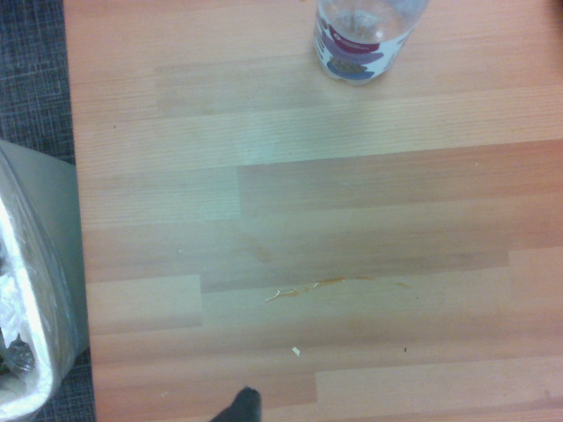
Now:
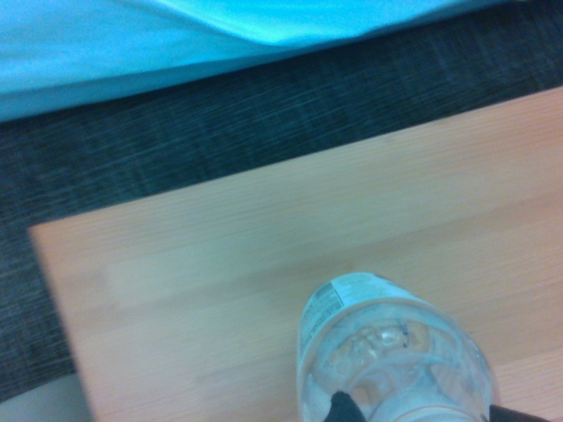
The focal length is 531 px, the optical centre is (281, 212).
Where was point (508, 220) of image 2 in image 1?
out of view
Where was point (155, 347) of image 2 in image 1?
[135, 36]
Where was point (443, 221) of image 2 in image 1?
out of view
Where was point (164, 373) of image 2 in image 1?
[139, 57]
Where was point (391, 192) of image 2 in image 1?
out of view
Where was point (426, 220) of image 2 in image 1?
out of view
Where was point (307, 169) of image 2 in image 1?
out of view
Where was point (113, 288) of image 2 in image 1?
out of view
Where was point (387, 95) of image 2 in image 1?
out of view
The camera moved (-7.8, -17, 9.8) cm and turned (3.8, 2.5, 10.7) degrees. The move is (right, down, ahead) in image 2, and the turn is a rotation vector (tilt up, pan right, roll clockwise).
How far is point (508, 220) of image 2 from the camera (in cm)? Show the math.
Match in image 1: out of view, so can't triangulate
Depth ≈ 34.7 cm
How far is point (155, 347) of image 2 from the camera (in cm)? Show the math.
Match in image 1: (135, 36)
Lens distortion: small
Corrected for the turn = (135, 36) rotated by (-3.8, -2.5, -10.7) degrees = (86, 104)
Disparity in y = 104 - 347 = -243 px
Pixels from centre = 104 - 212 = -108 px
Depth = (focal length · move down - pixels from centre · move ahead) / disparity = (531 · (-17) - (-108) · 9.8) / (-243) = (-9027 - (-1058.4)) / (-243) = -7968.6 / (-243) = 32.8 cm
